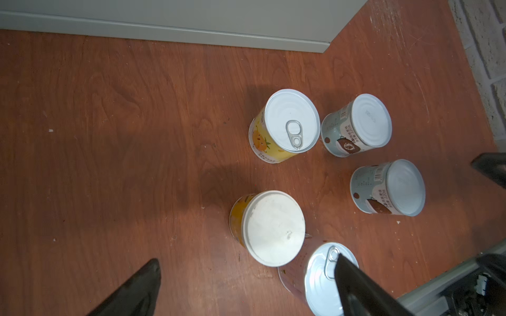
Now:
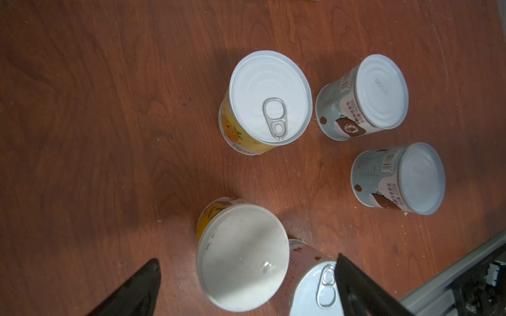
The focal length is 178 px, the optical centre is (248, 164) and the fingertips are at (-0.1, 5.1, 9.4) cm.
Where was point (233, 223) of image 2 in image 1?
[267, 200]
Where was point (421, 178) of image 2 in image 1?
[406, 187]
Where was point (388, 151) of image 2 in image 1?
[379, 166]
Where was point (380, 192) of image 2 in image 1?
[374, 197]
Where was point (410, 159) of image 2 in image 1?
[396, 171]
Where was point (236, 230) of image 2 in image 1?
[269, 206]
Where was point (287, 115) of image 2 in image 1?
[302, 133]
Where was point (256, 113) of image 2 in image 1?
[281, 130]
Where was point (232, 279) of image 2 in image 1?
[266, 240]
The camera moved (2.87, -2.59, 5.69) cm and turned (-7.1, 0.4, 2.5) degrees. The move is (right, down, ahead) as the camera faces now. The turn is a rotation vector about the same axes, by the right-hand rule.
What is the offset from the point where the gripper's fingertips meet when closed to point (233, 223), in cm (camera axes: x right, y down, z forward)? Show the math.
Match in image 1: (267, 200)
Lens distortion: small
Without the rotation = (267, 200) rotated by (7.1, -0.4, -2.5) degrees = (266, 177)
Parallax in y = 177 - 223 = -46 px
Pixels from centre = 177 - 164 = 13 px
Depth = (focal length * move down - pixels from centre * move ahead) / parallax = (178 * (-2.59) - 13 * 5.69) / (-46) = (-461.02 - 73.97) / (-46) = -534.99 / (-46) = 11.6 cm
Right of the camera: about -1.0 cm
Down from the camera: about 3.6 cm
From the fingertips = (right, down, depth) - fingertips = (-1.0, 3.6, 11.6) - (-0.1, 5.1, 9.4) = (-0.9, -1.5, 2.2) cm
If I closed now, would that point be between the fingertips? no
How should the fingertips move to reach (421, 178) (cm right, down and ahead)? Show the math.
Match in image 1: (406, 187)
Lens distortion: small, but non-square pixels can throw off triangulation
Depth: about 19.7 cm
Right of the camera: about 19.2 cm
Down from the camera: about 1.4 cm
From the fingertips = (right, down, depth) - fingertips = (19.2, 1.4, 19.7) - (-0.1, 5.1, 9.4) = (19.3, -3.7, 10.3) cm
If I closed now, would that point be between the fingertips? no
